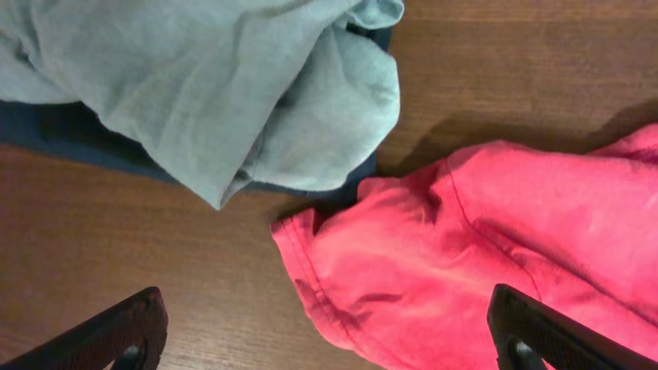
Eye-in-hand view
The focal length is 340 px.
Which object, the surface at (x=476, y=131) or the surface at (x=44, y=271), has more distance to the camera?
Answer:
That would be the surface at (x=44, y=271).
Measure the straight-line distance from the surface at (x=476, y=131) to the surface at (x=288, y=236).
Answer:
roughly 134 millimetres
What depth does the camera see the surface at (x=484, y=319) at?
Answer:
Roughly 191 millimetres.
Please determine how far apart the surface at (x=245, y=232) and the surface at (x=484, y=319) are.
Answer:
Looks like 157 millimetres.
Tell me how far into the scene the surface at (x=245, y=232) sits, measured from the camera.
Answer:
Maybe 226 millimetres.
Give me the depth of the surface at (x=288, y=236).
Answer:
208 millimetres.
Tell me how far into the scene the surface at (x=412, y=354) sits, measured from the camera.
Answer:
Its depth is about 201 millimetres.
